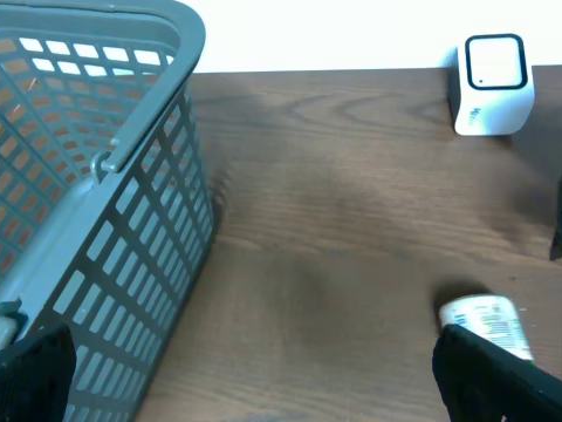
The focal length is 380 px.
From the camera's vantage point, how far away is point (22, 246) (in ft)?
1.569

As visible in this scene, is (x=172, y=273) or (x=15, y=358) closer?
(x=15, y=358)

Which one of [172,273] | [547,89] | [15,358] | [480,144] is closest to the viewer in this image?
[15,358]

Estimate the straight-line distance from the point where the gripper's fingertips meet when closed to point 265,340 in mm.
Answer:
351

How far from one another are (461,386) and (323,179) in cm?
45.7

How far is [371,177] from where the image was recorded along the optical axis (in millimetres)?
533

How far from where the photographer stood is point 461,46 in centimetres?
53.4

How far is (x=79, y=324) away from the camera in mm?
237

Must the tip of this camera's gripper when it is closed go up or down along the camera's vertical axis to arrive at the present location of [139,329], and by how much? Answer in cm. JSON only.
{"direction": "down", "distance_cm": 7.2}

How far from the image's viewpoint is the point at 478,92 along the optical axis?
514mm

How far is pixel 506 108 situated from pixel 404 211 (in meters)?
0.191

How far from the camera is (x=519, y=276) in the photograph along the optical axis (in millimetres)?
445

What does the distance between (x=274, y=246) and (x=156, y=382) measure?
210 mm

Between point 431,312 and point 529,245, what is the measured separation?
147 millimetres

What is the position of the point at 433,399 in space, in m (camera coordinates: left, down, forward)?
(-0.150, 0.186, 0.386)

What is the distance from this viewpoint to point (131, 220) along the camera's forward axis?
27.3 cm

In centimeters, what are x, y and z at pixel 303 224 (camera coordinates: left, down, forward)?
(-2.9, 1.8, 50.3)

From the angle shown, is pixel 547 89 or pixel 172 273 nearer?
pixel 172 273

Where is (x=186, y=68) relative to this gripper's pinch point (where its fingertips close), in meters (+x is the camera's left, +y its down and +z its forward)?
(0.056, -0.131, 0.159)

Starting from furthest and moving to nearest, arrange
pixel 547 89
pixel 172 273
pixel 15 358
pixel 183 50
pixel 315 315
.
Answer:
pixel 547 89, pixel 315 315, pixel 172 273, pixel 183 50, pixel 15 358

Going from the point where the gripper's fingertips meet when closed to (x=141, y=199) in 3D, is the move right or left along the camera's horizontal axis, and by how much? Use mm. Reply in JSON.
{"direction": "left", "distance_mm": 94}

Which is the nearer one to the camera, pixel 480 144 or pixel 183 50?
pixel 183 50

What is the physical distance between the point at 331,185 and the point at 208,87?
30.3 centimetres

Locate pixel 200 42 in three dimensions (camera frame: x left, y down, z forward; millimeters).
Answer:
(58, -120, 267)

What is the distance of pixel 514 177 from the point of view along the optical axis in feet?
1.690

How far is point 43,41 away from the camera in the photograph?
0.357m

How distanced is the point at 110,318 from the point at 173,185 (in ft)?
0.388
